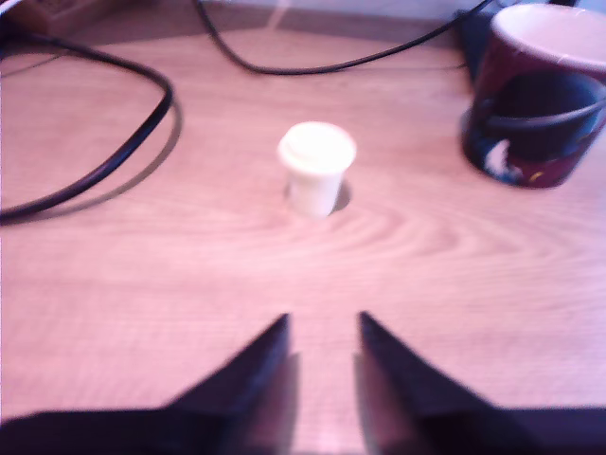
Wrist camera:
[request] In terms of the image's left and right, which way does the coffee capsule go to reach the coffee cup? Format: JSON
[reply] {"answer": "right"}
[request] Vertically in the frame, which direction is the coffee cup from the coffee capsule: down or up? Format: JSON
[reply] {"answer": "up"}
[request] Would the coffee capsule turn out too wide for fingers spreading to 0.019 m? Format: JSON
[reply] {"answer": true}
